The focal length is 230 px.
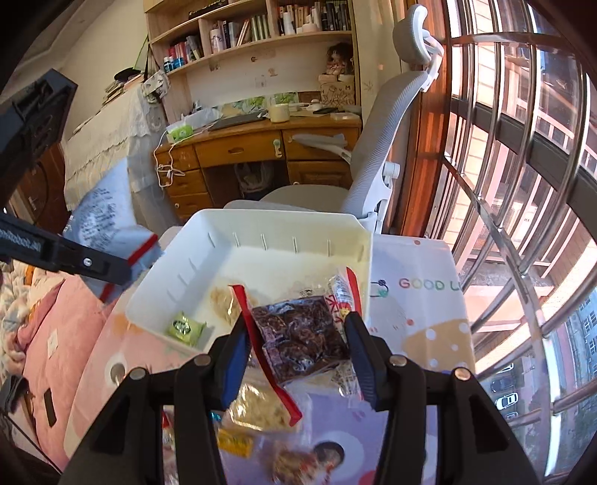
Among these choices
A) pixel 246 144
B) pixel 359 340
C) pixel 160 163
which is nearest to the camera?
pixel 359 340

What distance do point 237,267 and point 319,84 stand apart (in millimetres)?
1306

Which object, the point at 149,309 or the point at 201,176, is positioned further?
the point at 201,176

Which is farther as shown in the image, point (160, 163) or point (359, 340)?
point (160, 163)

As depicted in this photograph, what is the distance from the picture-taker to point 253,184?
4.858ft

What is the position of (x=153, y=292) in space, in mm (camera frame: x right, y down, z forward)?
(-229, 56, 305)

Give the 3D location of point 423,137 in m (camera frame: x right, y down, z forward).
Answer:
(0.379, -0.363, 0.552)

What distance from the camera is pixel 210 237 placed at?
1.417 ft

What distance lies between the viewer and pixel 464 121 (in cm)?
42.0

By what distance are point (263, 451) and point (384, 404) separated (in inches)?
9.21

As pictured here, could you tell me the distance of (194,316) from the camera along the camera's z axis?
33.9 cm

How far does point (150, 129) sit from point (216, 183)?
621 mm

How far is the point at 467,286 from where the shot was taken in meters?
0.45

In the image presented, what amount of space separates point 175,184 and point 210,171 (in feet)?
0.82

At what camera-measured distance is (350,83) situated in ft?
3.19

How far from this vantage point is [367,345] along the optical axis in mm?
85

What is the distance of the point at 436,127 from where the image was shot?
1.680 ft
